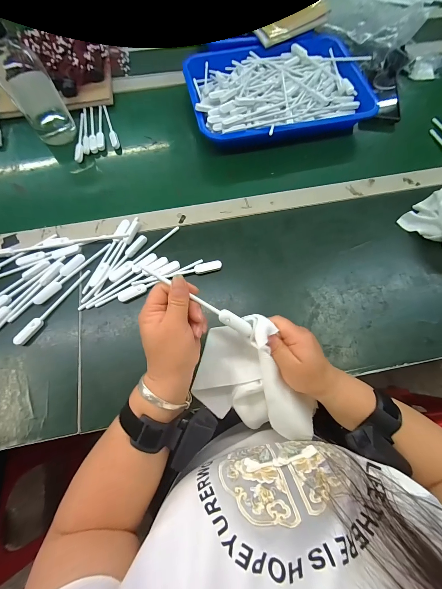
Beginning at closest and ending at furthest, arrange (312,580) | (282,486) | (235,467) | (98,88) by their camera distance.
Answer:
(312,580) < (282,486) < (235,467) < (98,88)

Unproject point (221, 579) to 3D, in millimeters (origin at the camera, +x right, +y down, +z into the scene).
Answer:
(0, 197, 169)

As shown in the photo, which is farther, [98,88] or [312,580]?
[98,88]

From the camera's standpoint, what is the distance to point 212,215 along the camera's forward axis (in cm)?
43.6

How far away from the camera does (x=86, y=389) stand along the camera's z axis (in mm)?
340

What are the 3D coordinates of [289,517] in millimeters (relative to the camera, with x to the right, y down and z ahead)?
(58, 190, 208)

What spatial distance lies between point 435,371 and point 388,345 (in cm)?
110.1

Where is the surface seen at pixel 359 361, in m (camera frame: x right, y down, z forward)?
(0.200, 0.097, 0.352)

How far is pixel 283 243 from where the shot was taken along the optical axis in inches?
16.08

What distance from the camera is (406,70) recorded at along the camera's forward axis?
58.1 cm

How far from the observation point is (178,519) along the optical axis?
0.706ft

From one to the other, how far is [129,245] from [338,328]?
0.359 m

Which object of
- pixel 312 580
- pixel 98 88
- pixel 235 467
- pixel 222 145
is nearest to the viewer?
pixel 312 580

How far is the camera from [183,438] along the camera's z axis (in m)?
0.271

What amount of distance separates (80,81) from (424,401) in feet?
4.771

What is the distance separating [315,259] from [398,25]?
0.664 m

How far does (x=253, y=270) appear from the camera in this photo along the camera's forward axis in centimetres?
40.1

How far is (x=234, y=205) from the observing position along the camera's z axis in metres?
0.449

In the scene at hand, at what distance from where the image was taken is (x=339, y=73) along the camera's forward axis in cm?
53.9

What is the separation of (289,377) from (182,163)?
481 millimetres

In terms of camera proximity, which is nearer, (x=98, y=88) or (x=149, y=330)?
(x=149, y=330)

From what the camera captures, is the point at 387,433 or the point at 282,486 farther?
the point at 387,433

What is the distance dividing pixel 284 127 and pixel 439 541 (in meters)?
0.585
